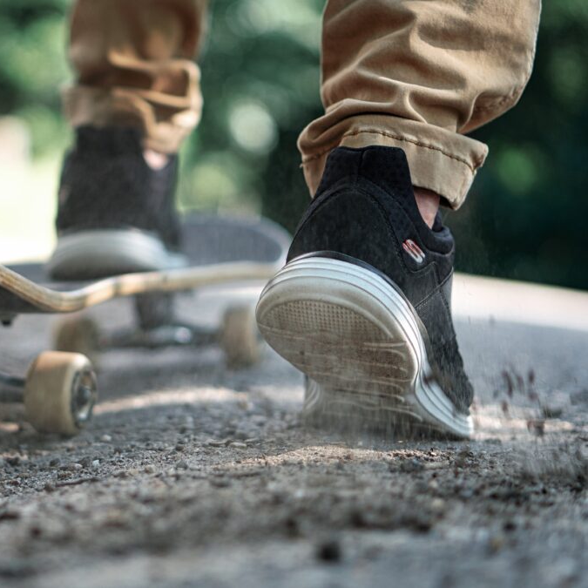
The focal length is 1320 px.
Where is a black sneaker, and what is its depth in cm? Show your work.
Position in the image: (368, 305)
Edges: (341, 147), (391, 429)
Apparent size = √((391 - 341)² + (429 - 147)²) = 286 px
Physical size ≈ 19.0 cm
Distance from the camera = focal length × physical size / apparent size = 1320 × 19.0 / 286 = 87.7 cm
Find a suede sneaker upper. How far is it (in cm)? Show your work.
Position in the image: (389, 245)
Edges: (331, 152), (472, 397)
Apparent size = √((472 - 331)² + (397 - 152)²) = 283 px
Physical size ≈ 18.7 cm
Distance from the camera = focal length × physical size / apparent size = 1320 × 18.7 / 283 = 87.2 cm
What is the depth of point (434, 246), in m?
0.89
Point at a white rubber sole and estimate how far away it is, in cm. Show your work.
Position in the image: (354, 349)
Edges: (278, 273), (468, 435)
Apparent size = √((468 - 278)² + (435 - 273)²) = 250 px
Physical size ≈ 16.4 cm
Distance from the camera = focal length × physical size / apparent size = 1320 × 16.4 / 250 = 86.6 cm
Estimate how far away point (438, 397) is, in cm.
90.1
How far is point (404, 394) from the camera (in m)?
0.88
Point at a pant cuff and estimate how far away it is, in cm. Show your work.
Position in the image: (421, 151)
Edges: (302, 138), (483, 164)
Apparent size = √((483 - 302)² + (164 - 138)²) = 183 px
Physical size ≈ 12.2 cm
Distance from the camera = focal length × physical size / apparent size = 1320 × 12.2 / 183 = 88.0 cm
